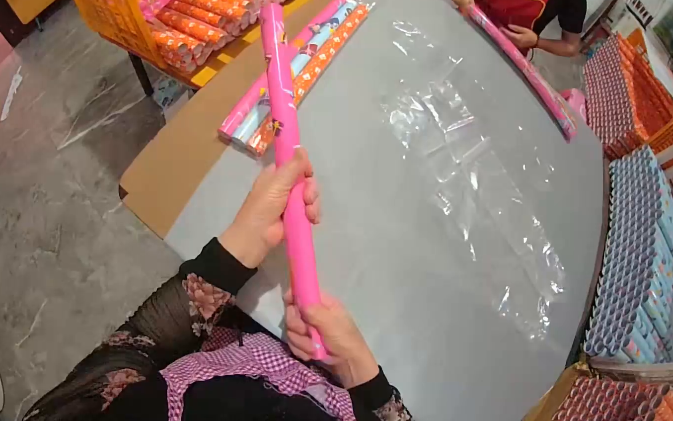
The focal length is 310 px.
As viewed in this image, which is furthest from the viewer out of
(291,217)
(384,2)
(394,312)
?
(384,2)

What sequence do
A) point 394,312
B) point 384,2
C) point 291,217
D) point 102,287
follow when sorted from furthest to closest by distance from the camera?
point 102,287 > point 384,2 > point 394,312 > point 291,217

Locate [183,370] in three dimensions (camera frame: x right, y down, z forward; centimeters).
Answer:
(-14.0, 15.1, 23.3)

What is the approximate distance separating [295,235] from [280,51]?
23.1cm

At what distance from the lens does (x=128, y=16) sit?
41.4cm

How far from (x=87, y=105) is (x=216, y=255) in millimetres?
1146

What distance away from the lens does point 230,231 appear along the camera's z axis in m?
0.336

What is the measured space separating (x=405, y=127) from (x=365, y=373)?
0.427m

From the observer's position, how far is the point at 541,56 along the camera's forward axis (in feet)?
5.455

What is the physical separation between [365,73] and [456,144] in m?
0.237

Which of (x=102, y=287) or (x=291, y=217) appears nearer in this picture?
(x=291, y=217)

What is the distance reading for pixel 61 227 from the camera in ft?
2.593

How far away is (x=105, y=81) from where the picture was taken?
0.959 metres

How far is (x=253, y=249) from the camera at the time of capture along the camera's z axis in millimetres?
342

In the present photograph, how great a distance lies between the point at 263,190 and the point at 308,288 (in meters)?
0.123

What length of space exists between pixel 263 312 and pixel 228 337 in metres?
0.084

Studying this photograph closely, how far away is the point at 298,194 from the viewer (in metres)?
0.346

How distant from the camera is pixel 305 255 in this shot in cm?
34.8

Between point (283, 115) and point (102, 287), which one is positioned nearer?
point (283, 115)

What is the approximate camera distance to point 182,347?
0.306 metres

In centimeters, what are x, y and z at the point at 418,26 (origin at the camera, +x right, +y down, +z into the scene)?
(22.2, -46.7, 66.3)

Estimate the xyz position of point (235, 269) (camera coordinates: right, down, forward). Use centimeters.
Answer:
(-12.0, 7.1, 34.9)
